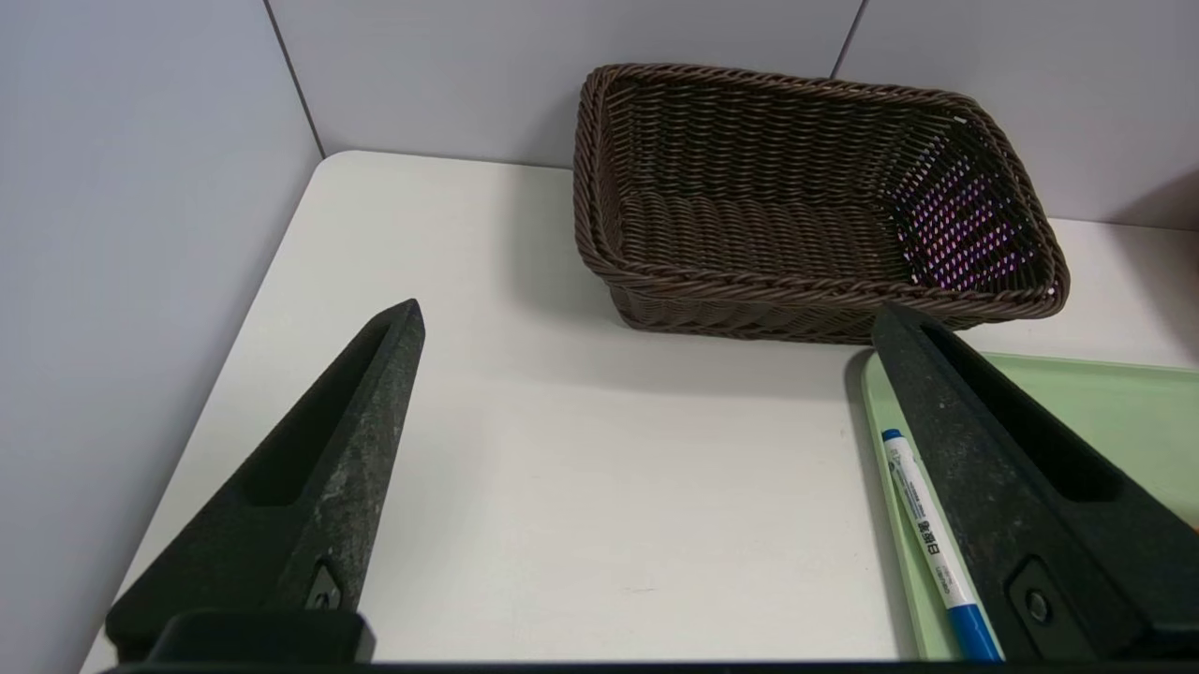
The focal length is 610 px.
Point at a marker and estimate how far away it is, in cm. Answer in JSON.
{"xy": [942, 560], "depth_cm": 34.1}
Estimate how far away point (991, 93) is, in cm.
44.2
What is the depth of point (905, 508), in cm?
36.7
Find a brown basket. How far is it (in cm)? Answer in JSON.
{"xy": [792, 199], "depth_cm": 50.2}
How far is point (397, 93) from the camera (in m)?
0.473
